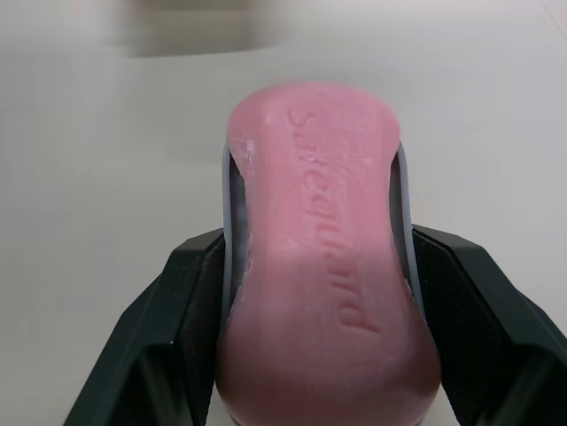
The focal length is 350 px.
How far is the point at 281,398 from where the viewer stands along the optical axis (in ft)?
0.20

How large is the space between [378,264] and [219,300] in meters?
0.04

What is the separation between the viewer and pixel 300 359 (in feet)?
0.20

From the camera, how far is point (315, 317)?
6.4cm

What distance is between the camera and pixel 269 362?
6.3 cm

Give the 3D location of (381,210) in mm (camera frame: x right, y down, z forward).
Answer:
(21, -1, 78)

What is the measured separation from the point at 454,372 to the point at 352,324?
0.079 ft

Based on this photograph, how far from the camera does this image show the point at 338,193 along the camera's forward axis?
0.07 m

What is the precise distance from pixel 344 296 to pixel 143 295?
0.04m

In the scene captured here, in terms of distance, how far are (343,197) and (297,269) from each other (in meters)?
0.02

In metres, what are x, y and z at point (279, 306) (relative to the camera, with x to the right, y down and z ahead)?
(-0.001, 0.017, 0.065)

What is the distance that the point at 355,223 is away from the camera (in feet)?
0.24

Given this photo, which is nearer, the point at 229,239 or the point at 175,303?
the point at 175,303

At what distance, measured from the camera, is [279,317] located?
0.07 metres

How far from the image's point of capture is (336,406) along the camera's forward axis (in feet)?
0.20

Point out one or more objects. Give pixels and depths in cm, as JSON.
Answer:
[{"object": "thin grey tray", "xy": [229, 213], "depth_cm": 8.7}]
